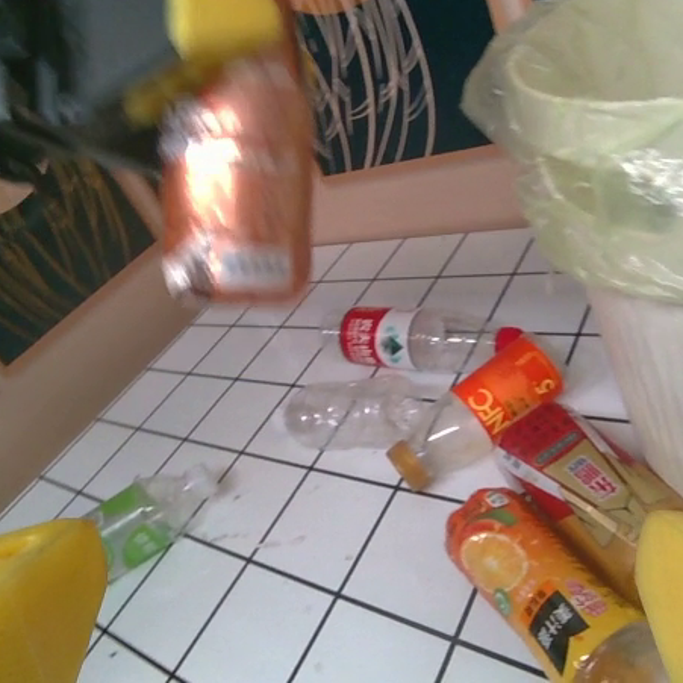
Question: fingertips to the orange-label bottle, full move in tool frame pls
a. right by 0.09 meters, down by 0.20 meters, forward by 0.17 meters
b. left by 0.09 meters, up by 0.20 meters, forward by 0.17 meters
c. left by 0.09 meters, down by 0.20 meters, forward by 0.17 meters
d. right by 0.09 meters, up by 0.20 meters, forward by 0.17 meters
Answer: a

